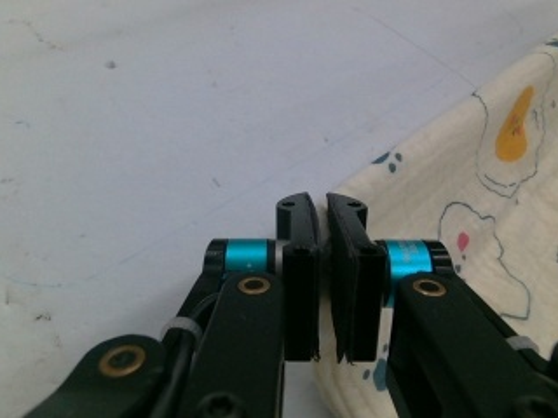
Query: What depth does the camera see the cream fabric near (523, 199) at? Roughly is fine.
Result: It's roughly 8 inches from the lens.
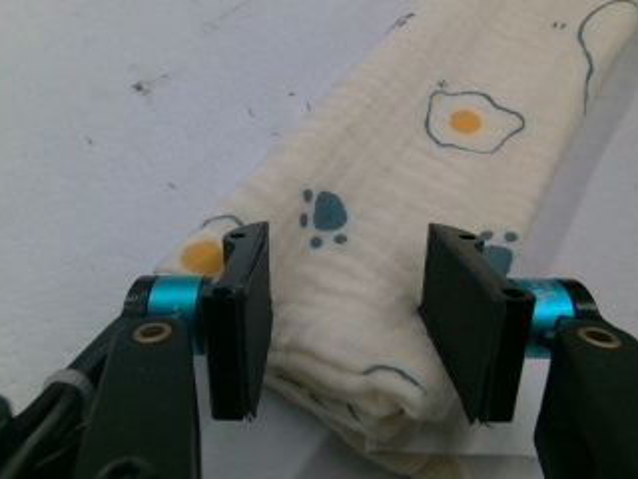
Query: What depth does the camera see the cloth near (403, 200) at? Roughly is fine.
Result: It's roughly 5 inches from the lens.
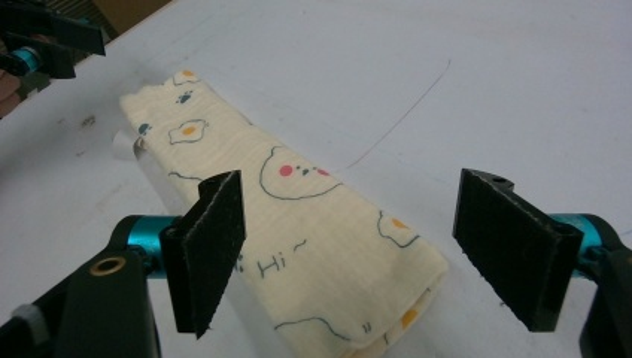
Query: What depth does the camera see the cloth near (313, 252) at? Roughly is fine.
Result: It's roughly 6 inches from the lens.
